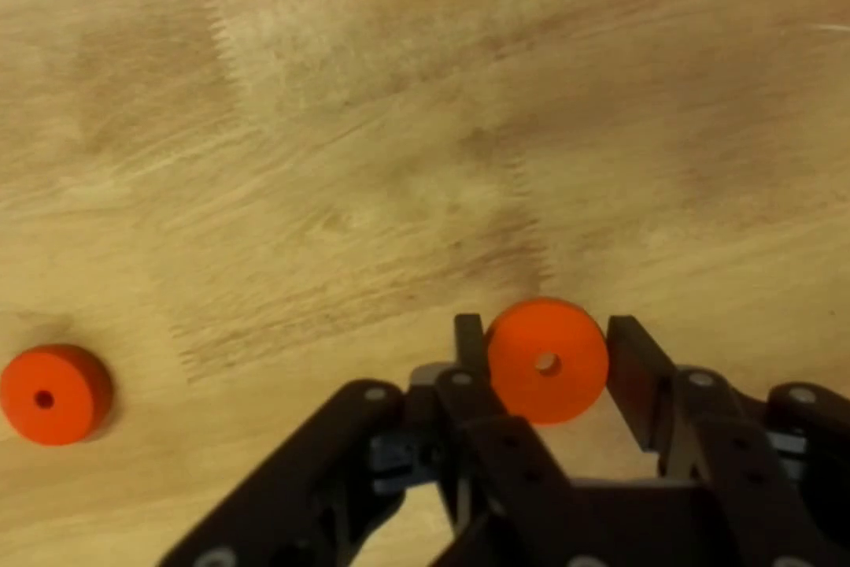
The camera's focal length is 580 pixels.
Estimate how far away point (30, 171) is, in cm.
20.0
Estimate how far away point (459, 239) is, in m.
0.193
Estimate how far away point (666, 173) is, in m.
0.184
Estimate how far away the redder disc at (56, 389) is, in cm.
21.0
